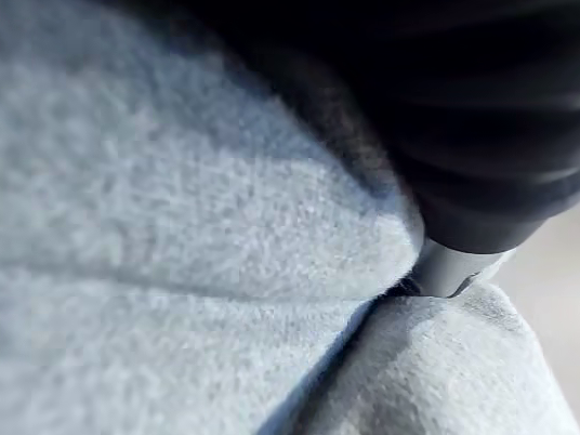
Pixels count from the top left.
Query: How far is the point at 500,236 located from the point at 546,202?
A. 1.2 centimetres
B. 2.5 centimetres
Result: A
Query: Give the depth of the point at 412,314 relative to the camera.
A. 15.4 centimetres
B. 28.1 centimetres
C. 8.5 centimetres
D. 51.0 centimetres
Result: C
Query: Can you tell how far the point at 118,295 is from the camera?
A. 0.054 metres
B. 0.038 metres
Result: A
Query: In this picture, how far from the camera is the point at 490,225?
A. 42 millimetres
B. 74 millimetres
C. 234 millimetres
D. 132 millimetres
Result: B
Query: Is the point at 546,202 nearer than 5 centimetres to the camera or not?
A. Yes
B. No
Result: B
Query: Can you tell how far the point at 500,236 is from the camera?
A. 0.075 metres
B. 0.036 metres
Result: A
